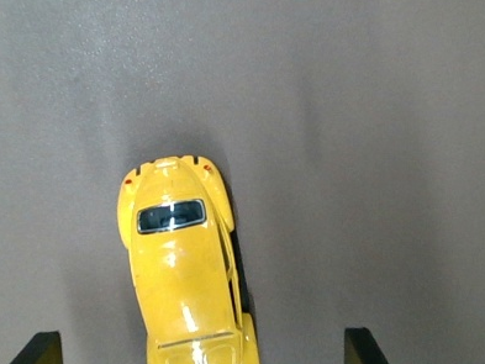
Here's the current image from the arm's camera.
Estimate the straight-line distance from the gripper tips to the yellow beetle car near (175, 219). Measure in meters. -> 0.046 m
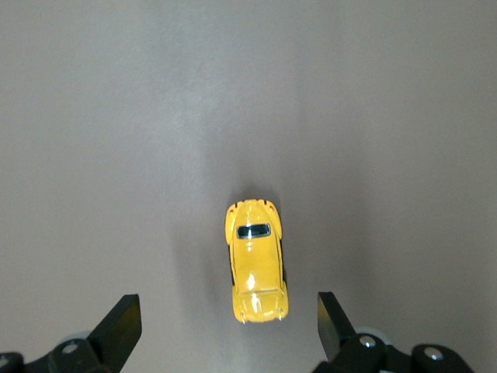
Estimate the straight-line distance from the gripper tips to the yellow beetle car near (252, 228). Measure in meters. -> 0.082 m
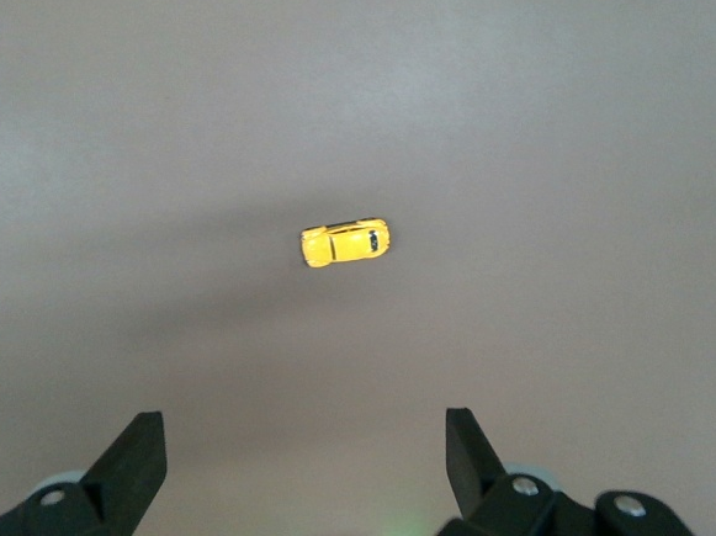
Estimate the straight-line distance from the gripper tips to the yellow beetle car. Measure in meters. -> 0.415 m
